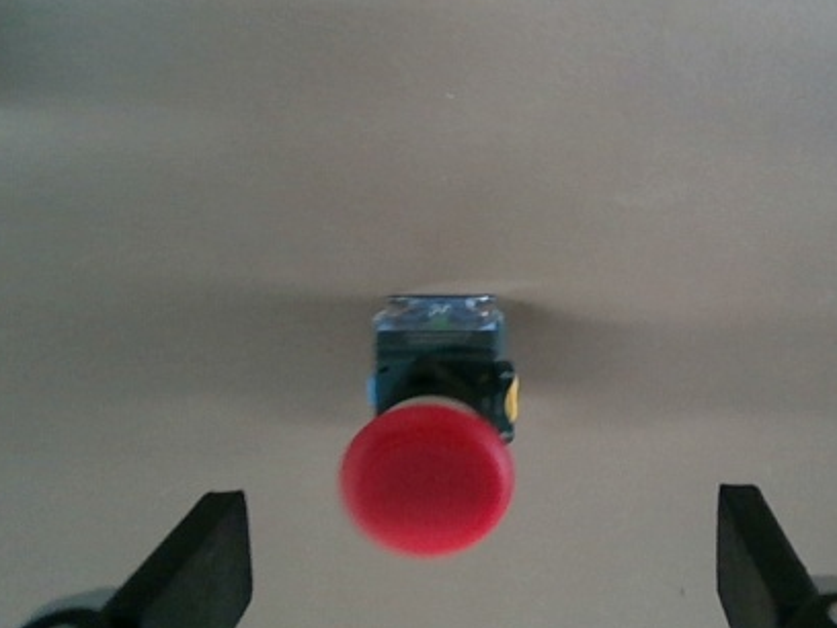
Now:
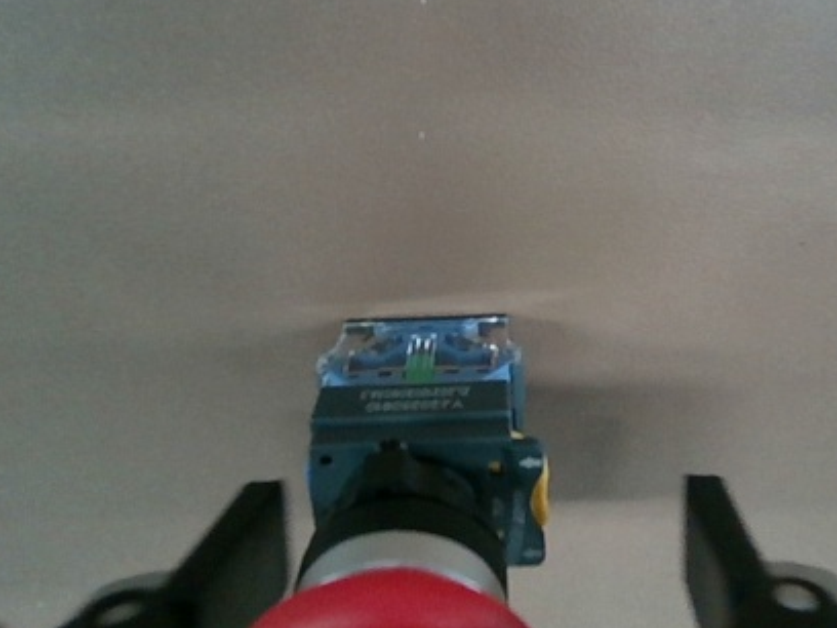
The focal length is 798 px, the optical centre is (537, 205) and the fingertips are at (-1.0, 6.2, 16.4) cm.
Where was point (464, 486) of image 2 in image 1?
[466, 388]
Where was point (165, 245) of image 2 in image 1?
[265, 238]
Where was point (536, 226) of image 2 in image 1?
[514, 237]
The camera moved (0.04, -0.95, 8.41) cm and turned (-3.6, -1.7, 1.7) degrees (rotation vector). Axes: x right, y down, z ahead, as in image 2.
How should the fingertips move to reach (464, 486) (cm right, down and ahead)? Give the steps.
Match in image 1: (466, 388)
Lens distortion: small
Corrected for the turn = (466, 388) rotated by (3.6, 1.7, -1.7) degrees = (495, 337)
Disparity in y = 337 − 486 = -149 px
Pixels from centre = 337 − 205 = 132 px
Depth = (focal length × move down − pixels from centre × move ahead) / disparity = (798 × (-0.95) − 132 × 8.41) / (-149) = (-758.1 − 1110.12) / (-149) = -1868.22 / (-149) = 12.5 cm
Right of the camera = (x − centre x) × depth / focal length = (464 − 537) × 12.5 / 798 = -1.1 cm
Down from the camera = (y − centre y) × depth / focal length = (486 − 205) × 12.5 / 798 = 4.4 cm
Offset = (right, down, depth) − fingertips = (-1.1, 4.4, 12.5) − (-1.0, 6.2, 16.4) = (-0.1, -1.8, -3.9) cm
If I closed now, would that point be between the fingertips? no
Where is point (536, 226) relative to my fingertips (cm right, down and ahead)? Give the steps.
Match in image 1: (514, 237)
Lens distortion: small
Corrected for the turn = (514, 237) rotated by (3.6, 1.7, -1.7) degrees = (538, 187)
Disparity in y = 187 − 226 = -39 px
Pixels from centre = 187 − 205 = -18 px
Depth = (focal length × move down − pixels from centre × move ahead) / disparity = (798 × (-0.95) − (-18) × 8.41) / (-39) = (-758.1 − (-151.38)) / (-39) = -606.72 / (-39) = 15.6 cm
Right of the camera = (x − centre x) × depth / focal length = (536 − 537) × 15.6 / 798 = 0.0 cm
Down from the camera = (y − centre y) × depth / focal length = (226 − 205) × 15.6 / 798 = 0.4 cm
Offset = (right, down, depth) − fingertips = (0.0, 0.4, 15.6) − (-1.0, 6.2, 16.4) = (1.0, -5.8, -0.8) cm
If I closed now, would that point be between the fingertips? no
